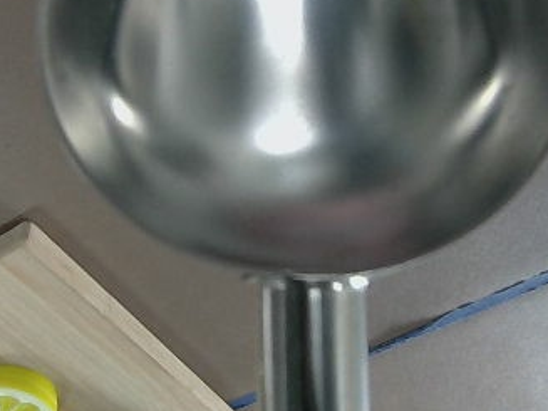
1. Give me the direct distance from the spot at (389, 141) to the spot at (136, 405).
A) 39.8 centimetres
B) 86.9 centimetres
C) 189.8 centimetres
A
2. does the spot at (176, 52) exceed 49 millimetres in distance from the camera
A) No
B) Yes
B
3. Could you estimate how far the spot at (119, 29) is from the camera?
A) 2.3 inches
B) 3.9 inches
B
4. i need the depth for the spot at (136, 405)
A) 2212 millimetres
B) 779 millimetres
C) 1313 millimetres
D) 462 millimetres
D
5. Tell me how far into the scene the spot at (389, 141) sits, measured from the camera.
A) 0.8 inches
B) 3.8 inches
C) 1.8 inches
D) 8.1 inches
B
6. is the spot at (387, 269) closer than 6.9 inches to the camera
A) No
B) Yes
B
